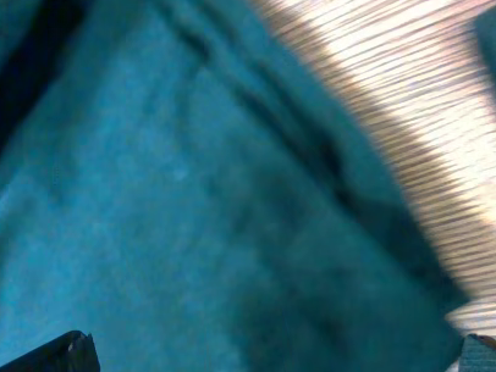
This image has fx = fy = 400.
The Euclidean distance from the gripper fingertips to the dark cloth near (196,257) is 0.073 m.
